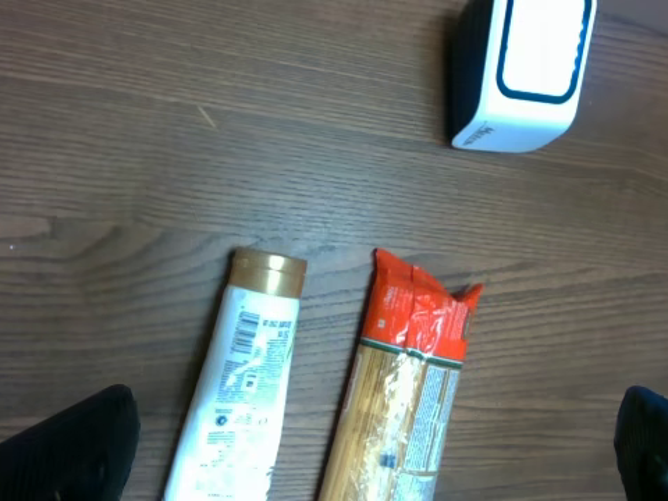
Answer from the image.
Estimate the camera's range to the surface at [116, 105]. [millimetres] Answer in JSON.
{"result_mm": 315}
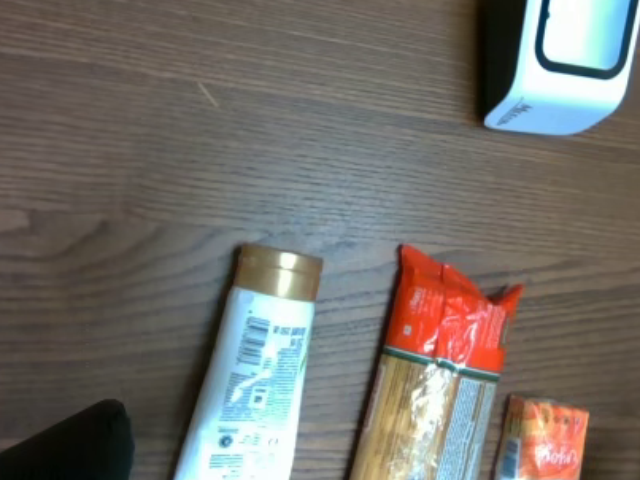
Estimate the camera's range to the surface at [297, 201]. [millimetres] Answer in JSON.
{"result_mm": 343}
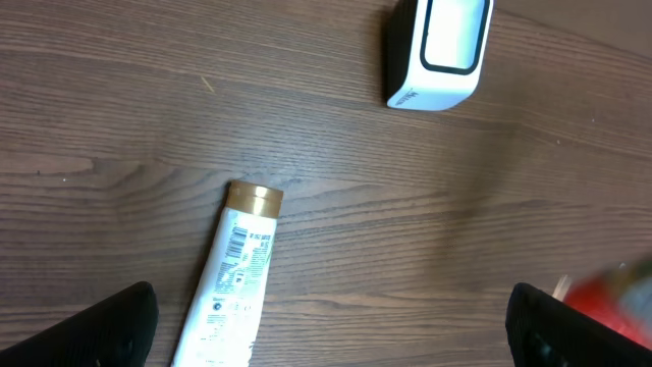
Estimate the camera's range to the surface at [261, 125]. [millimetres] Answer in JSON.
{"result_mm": 336}
